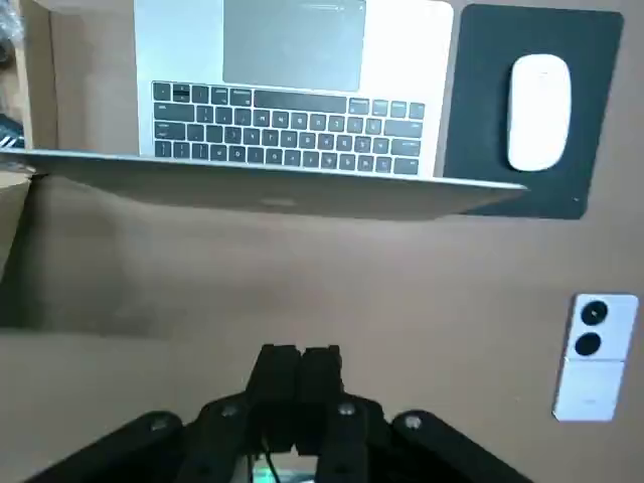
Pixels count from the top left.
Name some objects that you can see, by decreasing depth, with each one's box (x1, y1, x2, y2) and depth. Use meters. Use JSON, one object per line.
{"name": "silver laptop", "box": [135, 0, 453, 179], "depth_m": 0.390}
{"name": "black mouse pad", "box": [444, 4, 623, 219], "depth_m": 0.386}
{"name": "white computer mouse", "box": [508, 54, 572, 172], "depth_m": 0.379}
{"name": "cardboard box", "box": [0, 171, 29, 278], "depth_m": 0.360}
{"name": "cardboard box", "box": [0, 0, 57, 149], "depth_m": 0.351}

